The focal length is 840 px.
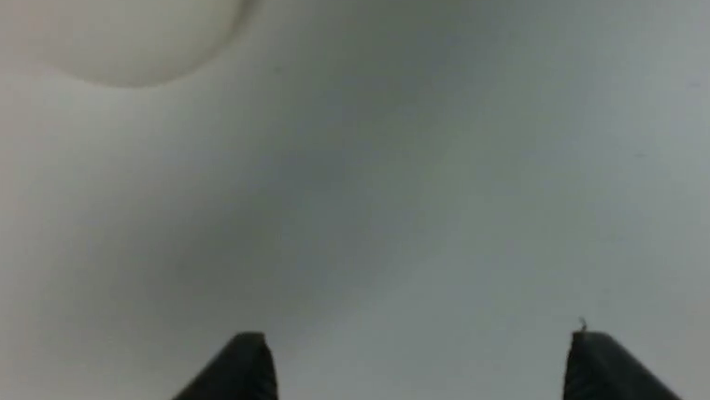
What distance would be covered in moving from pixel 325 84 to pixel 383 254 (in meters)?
0.036

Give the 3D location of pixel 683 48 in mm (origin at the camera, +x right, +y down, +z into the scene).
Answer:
(71, -33, 180)

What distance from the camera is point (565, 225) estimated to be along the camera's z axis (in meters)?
0.170

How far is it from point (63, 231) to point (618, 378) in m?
0.103

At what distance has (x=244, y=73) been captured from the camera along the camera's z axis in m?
0.165

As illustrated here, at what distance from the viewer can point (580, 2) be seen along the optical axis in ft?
0.583

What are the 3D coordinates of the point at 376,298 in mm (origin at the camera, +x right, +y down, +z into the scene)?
(4, 19, 162)

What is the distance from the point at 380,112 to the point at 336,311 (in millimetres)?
40

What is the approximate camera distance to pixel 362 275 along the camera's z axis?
0.534 feet

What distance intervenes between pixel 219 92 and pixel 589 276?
82 millimetres

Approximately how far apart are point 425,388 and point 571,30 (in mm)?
80

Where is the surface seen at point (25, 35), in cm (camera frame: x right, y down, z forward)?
(-6.0, -3.0, 15.9)

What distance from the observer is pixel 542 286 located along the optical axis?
16.7 centimetres

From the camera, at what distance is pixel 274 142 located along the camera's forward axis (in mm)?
164

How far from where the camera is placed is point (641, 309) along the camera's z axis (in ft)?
0.556

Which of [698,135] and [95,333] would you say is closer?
[95,333]

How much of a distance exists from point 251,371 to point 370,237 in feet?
0.211

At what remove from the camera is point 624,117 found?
175mm

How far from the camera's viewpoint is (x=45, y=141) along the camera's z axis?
0.519 feet
